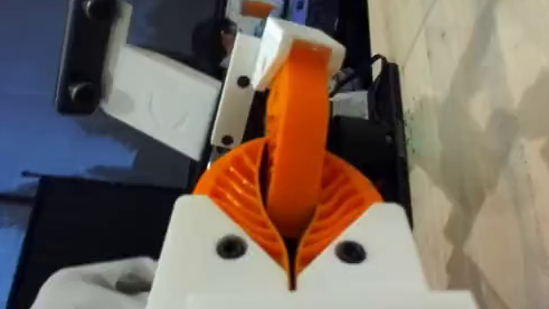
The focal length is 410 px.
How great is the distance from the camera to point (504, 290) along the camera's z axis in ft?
0.830

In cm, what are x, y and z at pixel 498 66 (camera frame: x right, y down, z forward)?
(15.7, -6.2, 28.1)

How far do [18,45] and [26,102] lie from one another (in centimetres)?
32.0

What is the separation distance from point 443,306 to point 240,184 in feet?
0.288

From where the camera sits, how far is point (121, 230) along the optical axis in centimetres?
154.6

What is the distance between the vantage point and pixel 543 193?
0.758 feet

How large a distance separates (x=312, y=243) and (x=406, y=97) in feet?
1.005

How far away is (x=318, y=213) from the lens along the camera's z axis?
16.1 cm

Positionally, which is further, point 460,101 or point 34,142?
point 34,142

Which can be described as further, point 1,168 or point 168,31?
point 168,31

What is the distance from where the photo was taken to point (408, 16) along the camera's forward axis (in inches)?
16.98

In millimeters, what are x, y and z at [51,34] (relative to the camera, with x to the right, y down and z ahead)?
(-1155, -626, 2121)

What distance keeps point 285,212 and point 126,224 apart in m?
1.524

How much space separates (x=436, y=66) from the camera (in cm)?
36.2

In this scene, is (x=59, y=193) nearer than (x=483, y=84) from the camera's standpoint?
No

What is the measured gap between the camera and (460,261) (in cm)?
30.0

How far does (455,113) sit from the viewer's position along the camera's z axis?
32.7cm

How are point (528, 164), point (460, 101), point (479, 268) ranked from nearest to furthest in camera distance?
point (528, 164)
point (479, 268)
point (460, 101)

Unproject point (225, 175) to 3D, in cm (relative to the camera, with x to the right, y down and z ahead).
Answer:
(-2.0, 0.8, 17.0)

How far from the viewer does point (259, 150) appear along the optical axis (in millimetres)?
176

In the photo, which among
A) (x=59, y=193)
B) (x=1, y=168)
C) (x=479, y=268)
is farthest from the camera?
(x=1, y=168)

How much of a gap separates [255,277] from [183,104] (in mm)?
107

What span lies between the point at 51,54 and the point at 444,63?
86.85 inches
